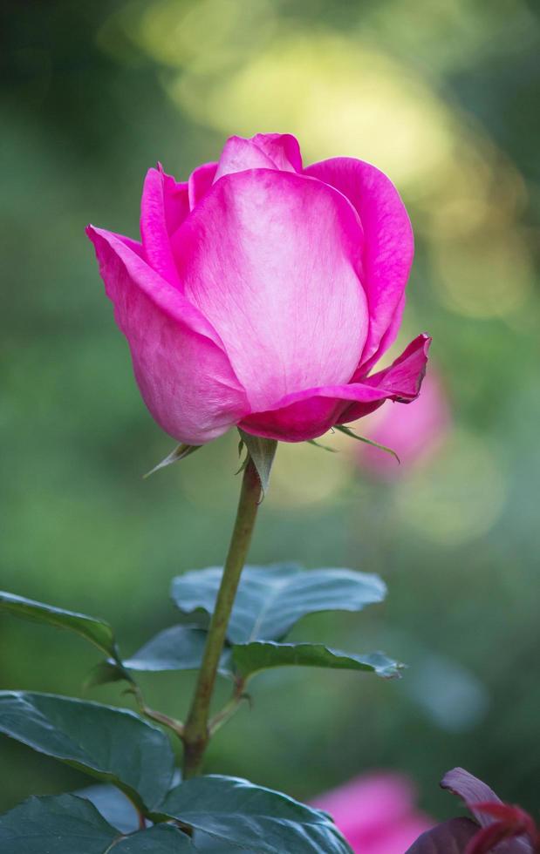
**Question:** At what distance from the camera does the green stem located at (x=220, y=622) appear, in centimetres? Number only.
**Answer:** 34.1

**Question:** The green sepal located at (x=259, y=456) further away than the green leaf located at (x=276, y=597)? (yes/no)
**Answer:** No.

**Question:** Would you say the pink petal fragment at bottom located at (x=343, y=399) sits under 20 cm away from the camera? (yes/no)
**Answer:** No.

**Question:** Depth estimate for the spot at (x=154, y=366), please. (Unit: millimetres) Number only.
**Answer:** 319

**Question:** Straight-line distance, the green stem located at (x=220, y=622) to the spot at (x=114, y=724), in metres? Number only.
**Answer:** 0.037

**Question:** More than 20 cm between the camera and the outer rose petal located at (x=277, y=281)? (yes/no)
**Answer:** Yes.

